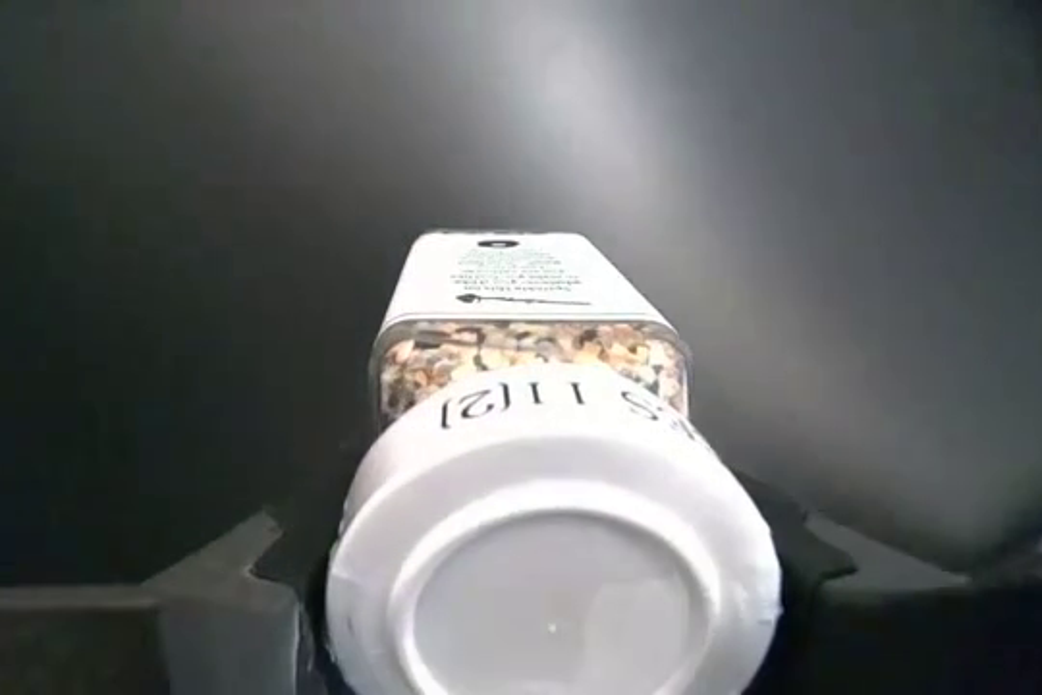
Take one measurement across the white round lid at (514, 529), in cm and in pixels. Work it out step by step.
True size ≈ 4.1 cm
Opposite edges: (344, 529), (767, 529)
Size in the image = 767 - 344 = 423 px
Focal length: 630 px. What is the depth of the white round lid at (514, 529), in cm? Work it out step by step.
Depth = focal length × true size / size in the image = 630 × 4.1 / 423 = 6.1 cm
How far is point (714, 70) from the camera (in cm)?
23.0
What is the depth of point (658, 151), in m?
0.235
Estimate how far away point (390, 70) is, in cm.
23.6
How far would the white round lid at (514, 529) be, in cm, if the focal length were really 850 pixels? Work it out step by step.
Depth = focal length × true size / size in the image = 850 × 4.1 / 423 = 8.2 cm
